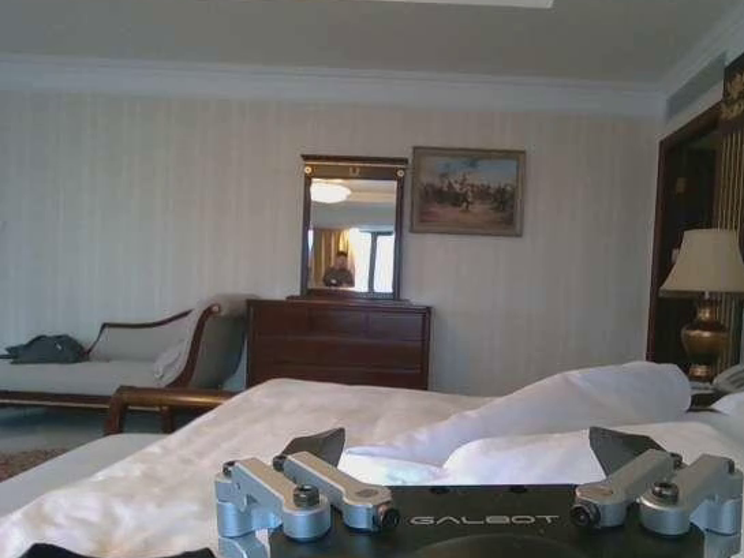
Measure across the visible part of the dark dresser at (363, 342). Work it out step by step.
Actual size ≈ 108.4 cm
Edges: (249, 341), (429, 344)
Size in pixels = sqrt((429 - 249)^2 + (344 - 341)^2) = 180 px
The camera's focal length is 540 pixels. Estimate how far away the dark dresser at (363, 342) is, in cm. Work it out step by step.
Depth = focal length * actual size / size in pixels = 540 * 108.4 / 180 = 325.2 cm
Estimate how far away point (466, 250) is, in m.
3.684
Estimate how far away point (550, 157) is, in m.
3.657
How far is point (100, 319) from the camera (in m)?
3.661
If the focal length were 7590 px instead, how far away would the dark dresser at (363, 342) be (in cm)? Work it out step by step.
Depth = focal length * actual size / size in pixels = 7590 * 108.4 / 180 = 4570.9 cm
